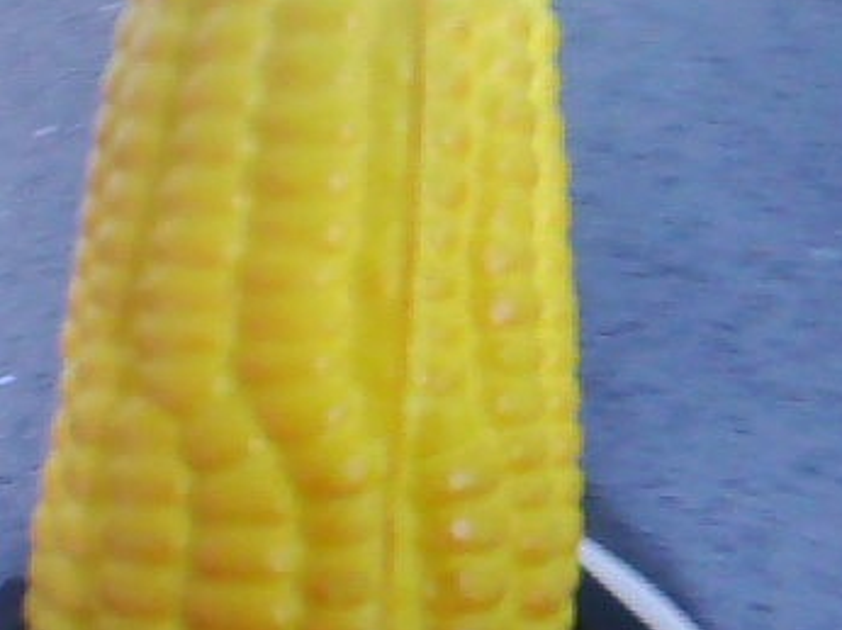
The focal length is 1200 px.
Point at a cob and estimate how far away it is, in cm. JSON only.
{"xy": [310, 446], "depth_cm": 8.5}
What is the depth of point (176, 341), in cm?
8.8
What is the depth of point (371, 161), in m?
0.087
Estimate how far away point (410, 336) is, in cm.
8.7
